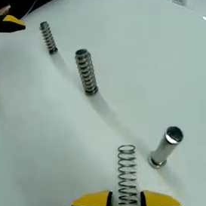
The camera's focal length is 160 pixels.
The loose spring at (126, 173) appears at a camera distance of 13.3 cm.
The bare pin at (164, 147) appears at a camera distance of 9.8 cm.
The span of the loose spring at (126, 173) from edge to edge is 1.6 cm.
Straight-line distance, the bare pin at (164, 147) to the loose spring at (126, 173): 5.2 cm.
